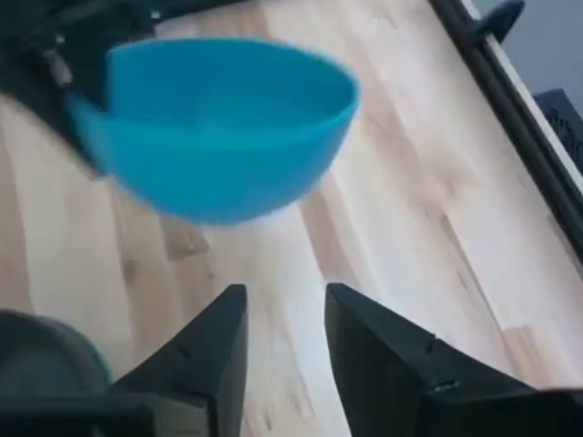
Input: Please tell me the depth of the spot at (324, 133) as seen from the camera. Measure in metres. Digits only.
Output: 0.193
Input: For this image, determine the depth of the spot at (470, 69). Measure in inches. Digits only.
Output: 19.9
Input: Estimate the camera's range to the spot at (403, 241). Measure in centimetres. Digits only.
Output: 42.6
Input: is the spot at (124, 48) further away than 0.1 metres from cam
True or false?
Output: True
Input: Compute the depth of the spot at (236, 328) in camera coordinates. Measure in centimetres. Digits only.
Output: 7.9
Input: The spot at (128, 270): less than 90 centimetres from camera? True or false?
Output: True
